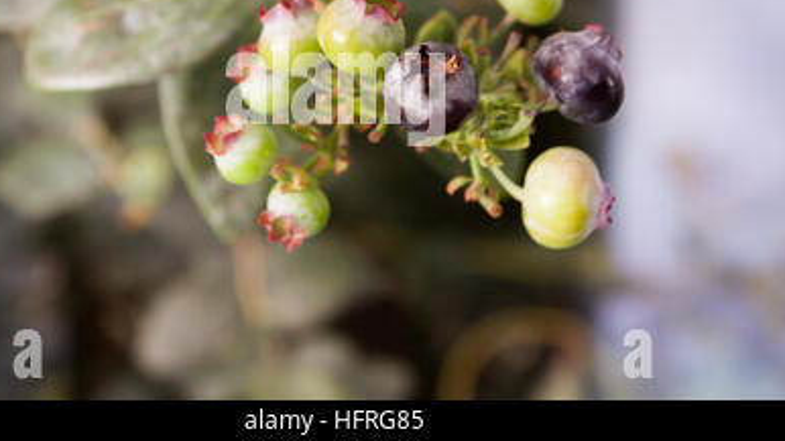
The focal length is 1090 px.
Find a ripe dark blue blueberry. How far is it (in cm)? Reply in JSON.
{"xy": [580, 74], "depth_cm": 11.9}
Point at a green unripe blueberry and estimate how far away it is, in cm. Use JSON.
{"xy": [564, 198], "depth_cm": 11.4}
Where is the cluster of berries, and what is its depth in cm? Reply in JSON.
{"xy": [417, 90], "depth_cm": 11.2}
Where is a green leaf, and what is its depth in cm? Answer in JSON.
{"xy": [143, 19], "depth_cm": 13.9}
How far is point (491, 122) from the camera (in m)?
0.122
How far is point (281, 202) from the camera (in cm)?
12.2
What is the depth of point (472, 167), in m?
0.121
